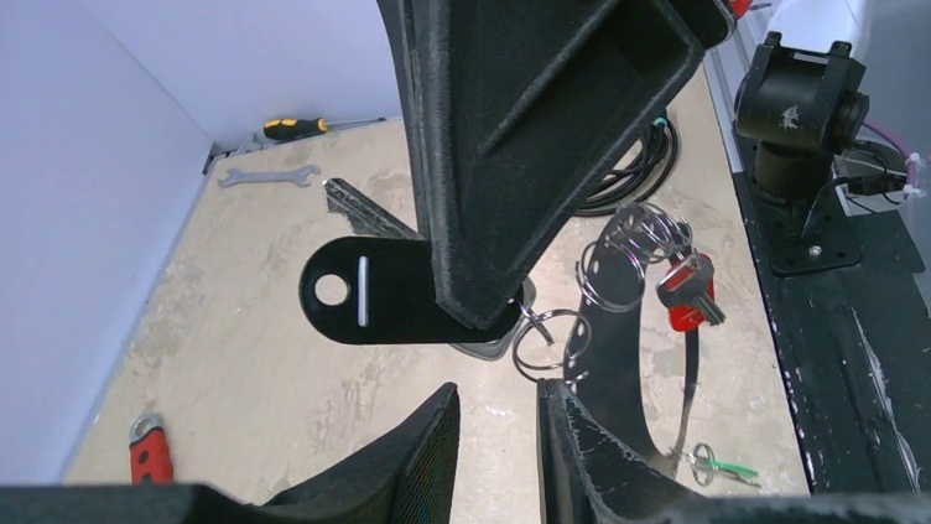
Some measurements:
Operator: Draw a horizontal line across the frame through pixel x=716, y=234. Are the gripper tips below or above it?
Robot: below
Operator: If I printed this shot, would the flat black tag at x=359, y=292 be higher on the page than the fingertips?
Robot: yes
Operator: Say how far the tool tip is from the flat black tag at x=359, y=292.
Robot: 0.057 m
